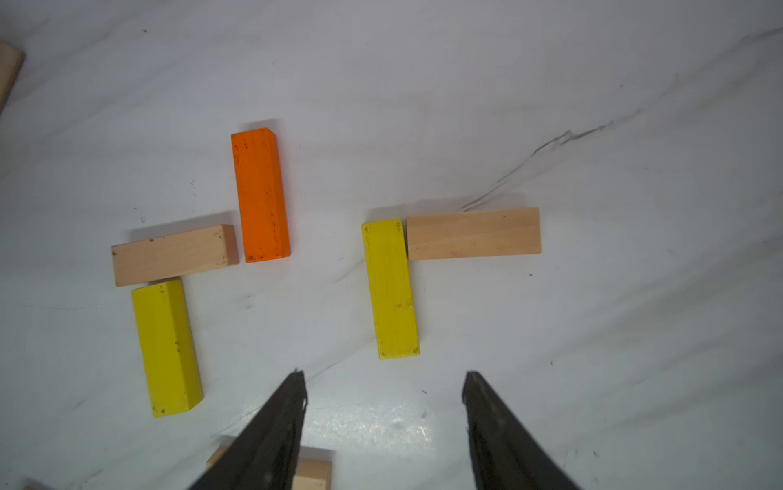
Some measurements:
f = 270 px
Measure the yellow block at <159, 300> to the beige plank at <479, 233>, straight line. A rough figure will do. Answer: 9 inches
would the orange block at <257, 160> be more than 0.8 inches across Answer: yes
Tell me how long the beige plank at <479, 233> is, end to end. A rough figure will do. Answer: 3 inches
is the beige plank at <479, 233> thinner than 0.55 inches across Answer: no
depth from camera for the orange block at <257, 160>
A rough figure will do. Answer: 8 inches
